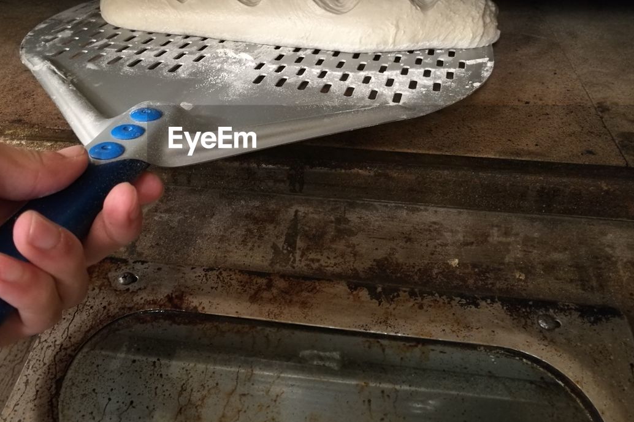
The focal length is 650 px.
(1) how far is it the perforated metal blade at (230, 87) to the scored dough loaf at (301, 5)
[metres]
Solution: 0.108
(2) Guess the length of the perforated metal blade. [metres]
Solution: 0.292
(3) Compare the depth of the scored dough loaf and the perforated metal blade. Which is farther?
Solution: scored dough loaf
